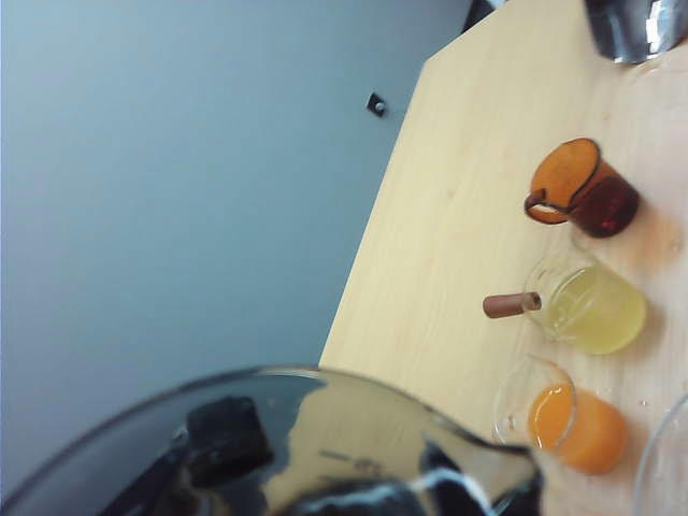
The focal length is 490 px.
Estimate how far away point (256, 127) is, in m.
1.810
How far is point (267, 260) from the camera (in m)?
1.765
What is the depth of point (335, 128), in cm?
202.1
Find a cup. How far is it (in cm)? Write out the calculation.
Pixel: (557, 183)
Opposite edges: (575, 223), (599, 148)
Span in the image = √((599 - 575)² + (223 - 148)²) = 79 px
True span ≈ 5.8 cm
Distance from the camera = focal length × true span / span in the image = 490 × 5.8 / 79 = 36.0 cm
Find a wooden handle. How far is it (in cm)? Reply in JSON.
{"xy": [505, 305], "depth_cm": 37.7}
